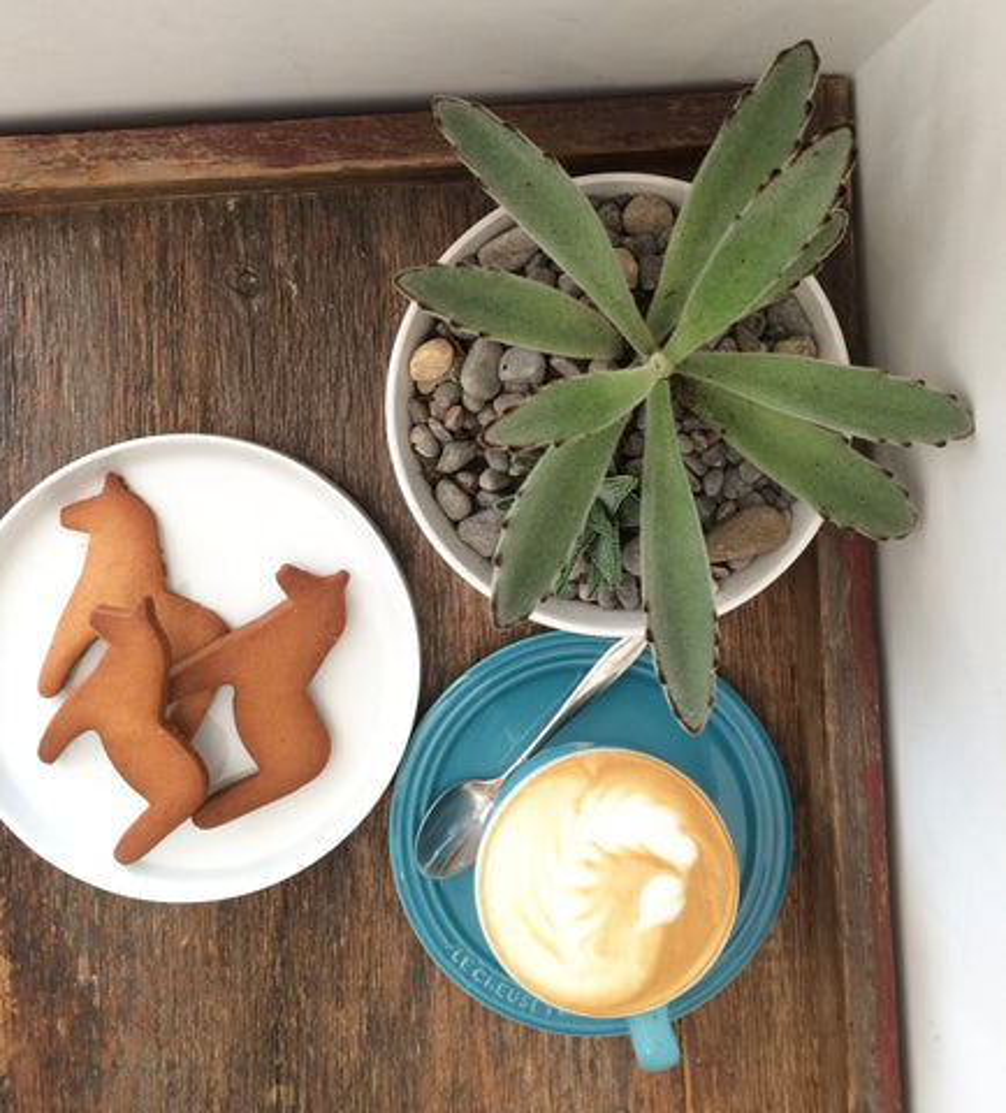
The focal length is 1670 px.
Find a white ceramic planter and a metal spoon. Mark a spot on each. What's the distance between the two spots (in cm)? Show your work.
White ceramic planter: at (474, 559), depth ~ 58.6 cm
Metal spoon: at (478, 796), depth ~ 62.7 cm
Difference in the image plane ~ 8.9 cm
Depth difference = 62.7 - 58.6 = 4.1 cm
Total distance = sqrt(difference in the image plane**2 + depth difference**2) = sqrt(8.9**2 + 4.1**2) = 9.8 cm
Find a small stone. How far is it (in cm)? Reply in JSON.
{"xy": [747, 534], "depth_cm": 56.9}
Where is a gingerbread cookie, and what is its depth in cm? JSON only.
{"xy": [133, 726], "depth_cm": 61.9}
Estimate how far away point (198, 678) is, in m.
0.62
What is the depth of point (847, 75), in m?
0.61
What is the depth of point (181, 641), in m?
0.63
